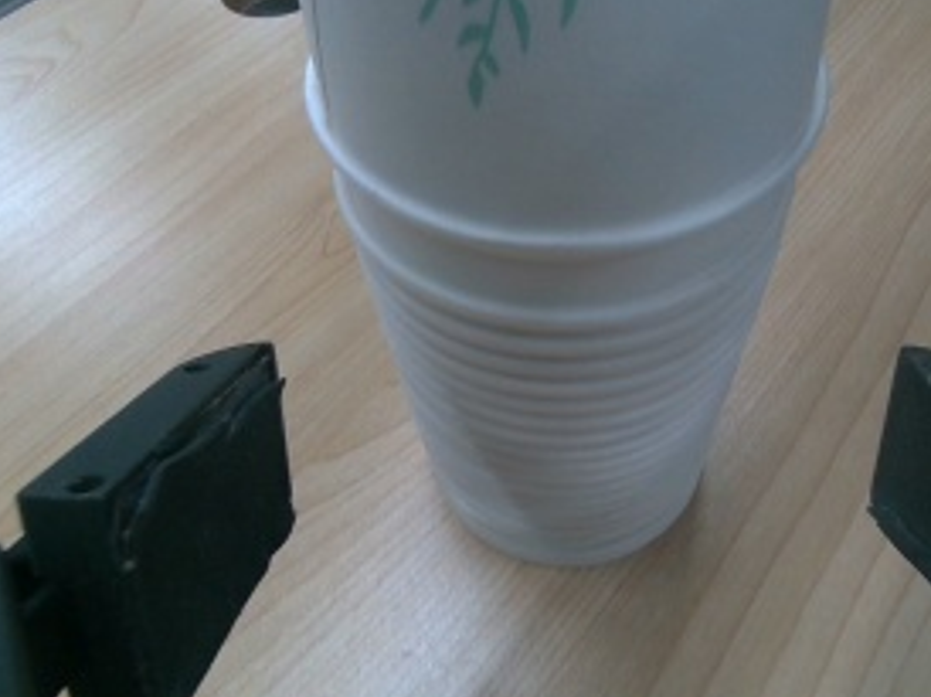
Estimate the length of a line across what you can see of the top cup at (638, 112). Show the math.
True size ≈ 6.1 cm
Edges: (327, 112), (810, 112)
Size in pixels = 810 − 327 = 483 px
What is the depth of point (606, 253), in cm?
8.9
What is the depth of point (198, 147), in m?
0.26
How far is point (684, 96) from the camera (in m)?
0.08
